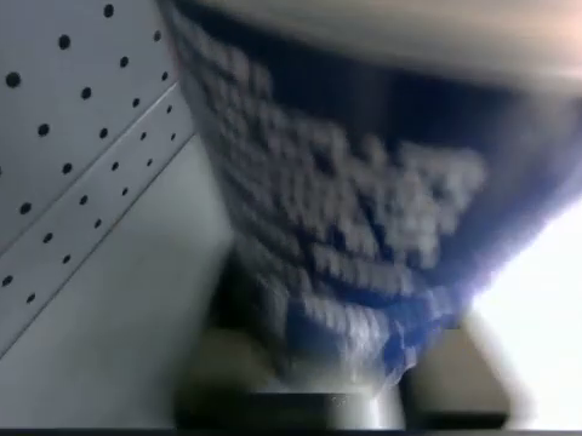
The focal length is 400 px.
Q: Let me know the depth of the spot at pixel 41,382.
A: The depth is 19.1 cm.
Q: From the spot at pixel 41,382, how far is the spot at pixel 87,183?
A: Roughly 10.0 cm in a straight line.
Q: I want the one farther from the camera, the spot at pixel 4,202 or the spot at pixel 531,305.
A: The spot at pixel 531,305 is further.
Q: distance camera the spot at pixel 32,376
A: Roughly 19.2 cm.
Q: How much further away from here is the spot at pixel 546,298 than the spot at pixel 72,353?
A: About 4.1 cm further away.
